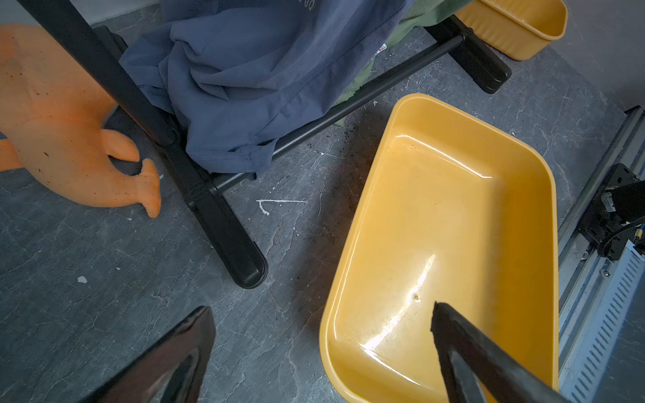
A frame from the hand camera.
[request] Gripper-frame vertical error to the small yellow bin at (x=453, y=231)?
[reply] 0.112m down.
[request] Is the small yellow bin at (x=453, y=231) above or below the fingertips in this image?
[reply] Above.
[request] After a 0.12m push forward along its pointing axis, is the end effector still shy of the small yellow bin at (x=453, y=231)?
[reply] Yes.
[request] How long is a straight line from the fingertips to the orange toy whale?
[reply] 0.330m.
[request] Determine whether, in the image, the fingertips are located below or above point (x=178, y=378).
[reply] Above.
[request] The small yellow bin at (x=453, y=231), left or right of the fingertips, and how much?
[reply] 0.196m to the right.
